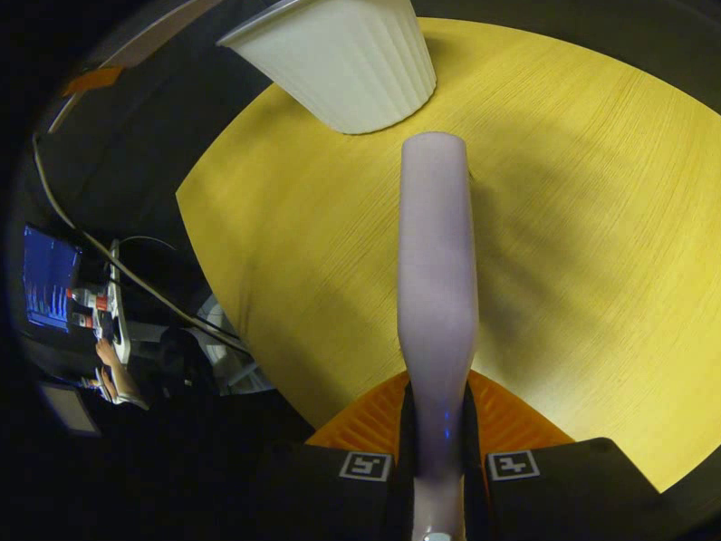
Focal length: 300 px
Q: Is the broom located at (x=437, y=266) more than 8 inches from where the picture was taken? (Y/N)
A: N
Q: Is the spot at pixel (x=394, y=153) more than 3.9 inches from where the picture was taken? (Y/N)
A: Y
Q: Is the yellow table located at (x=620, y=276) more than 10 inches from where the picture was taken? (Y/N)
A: N
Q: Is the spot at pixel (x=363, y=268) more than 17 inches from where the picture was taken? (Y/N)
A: N
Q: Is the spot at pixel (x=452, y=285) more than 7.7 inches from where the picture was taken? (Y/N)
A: N
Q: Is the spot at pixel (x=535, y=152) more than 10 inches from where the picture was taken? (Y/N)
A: N
